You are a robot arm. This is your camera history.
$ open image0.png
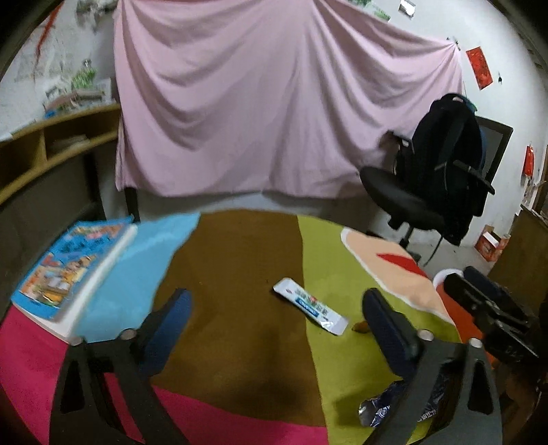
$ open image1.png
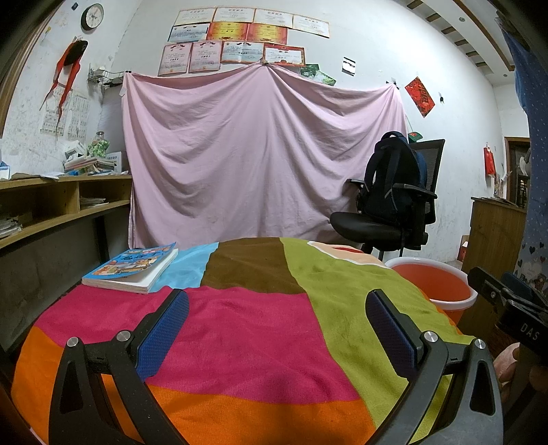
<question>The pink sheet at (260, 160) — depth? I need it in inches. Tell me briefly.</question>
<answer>The camera is 45.1 in from the pink sheet at (260, 160).</answer>
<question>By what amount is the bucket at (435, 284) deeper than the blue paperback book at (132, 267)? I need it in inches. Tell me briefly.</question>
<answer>About 7.0 in.</answer>
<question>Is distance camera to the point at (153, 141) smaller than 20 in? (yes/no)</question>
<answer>No</answer>
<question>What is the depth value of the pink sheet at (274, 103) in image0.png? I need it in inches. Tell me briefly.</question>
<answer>The depth is 31.4 in.</answer>
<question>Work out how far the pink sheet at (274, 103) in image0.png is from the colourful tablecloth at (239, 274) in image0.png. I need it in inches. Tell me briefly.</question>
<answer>Best guess: 33.0 in.</answer>
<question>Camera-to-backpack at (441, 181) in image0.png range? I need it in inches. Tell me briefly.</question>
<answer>I'd say 21.2 in.</answer>
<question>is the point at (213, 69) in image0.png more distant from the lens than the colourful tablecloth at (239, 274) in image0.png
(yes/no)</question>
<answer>Yes</answer>
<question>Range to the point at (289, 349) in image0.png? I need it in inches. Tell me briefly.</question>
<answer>Roughly 5.9 in.</answer>
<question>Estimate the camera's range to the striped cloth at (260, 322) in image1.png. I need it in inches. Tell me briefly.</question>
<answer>Roughly 8.2 in.</answer>
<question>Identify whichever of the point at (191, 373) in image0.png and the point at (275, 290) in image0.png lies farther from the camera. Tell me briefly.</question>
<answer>That would be the point at (275, 290) in image0.png.</answer>
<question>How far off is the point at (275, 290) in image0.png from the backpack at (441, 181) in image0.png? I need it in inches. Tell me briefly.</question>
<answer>It's about 27.7 in.</answer>
